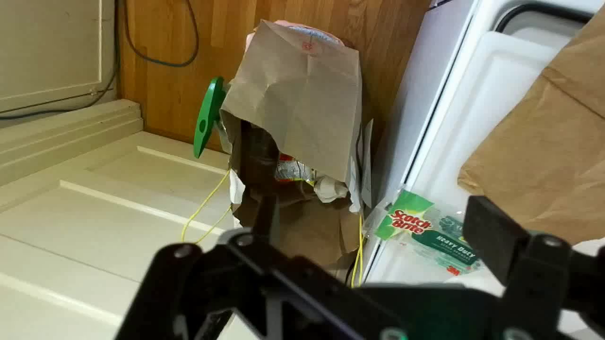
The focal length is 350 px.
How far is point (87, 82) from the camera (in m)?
1.400
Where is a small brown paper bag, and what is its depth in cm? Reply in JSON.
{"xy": [534, 166], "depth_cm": 34.6}
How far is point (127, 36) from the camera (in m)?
1.460
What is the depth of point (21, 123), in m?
1.176
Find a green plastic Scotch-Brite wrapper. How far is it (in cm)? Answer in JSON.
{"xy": [417, 225], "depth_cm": 39.7}
